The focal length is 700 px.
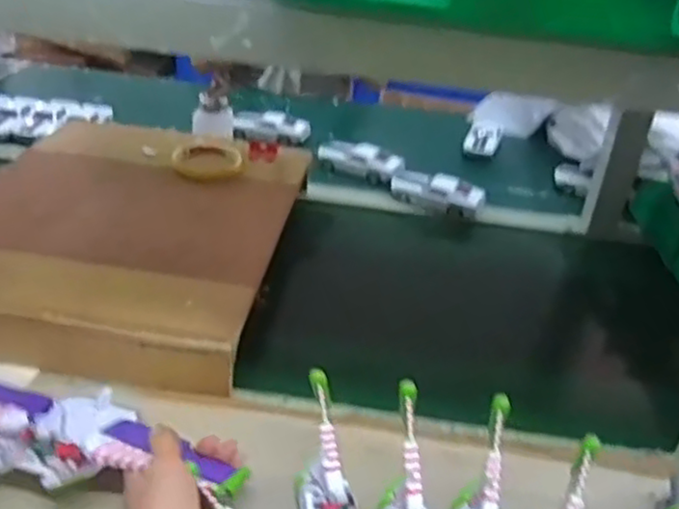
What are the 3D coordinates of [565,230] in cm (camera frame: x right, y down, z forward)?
(31.7, -3.3, 97.3)

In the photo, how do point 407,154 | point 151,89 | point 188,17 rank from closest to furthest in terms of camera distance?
point 188,17, point 407,154, point 151,89

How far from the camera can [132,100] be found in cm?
132.2

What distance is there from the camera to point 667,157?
2.850ft

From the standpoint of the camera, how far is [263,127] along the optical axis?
112.9cm

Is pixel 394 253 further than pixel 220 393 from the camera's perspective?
Yes

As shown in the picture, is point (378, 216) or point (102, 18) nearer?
point (102, 18)

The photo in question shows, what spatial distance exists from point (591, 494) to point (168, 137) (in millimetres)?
671

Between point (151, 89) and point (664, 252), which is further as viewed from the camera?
point (151, 89)

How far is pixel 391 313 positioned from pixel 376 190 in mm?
186

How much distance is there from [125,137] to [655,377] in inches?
30.14

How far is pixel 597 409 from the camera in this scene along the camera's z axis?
924mm

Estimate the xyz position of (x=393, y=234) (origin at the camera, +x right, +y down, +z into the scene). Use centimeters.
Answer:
(8.1, -3.0, 105.1)

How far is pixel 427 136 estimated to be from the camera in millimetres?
1226

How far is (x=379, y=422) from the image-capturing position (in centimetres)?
62.8

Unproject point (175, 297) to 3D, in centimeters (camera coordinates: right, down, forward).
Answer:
(-15.4, 4.0, 65.0)

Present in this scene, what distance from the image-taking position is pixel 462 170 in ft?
3.73

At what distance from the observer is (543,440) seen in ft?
2.04

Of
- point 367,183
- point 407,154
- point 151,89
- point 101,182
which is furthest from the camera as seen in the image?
point 151,89

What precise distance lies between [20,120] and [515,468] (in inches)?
34.39

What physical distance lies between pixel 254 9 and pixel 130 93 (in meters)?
0.94

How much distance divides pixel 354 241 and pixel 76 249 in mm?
430

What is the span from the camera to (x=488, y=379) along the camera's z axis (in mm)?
992
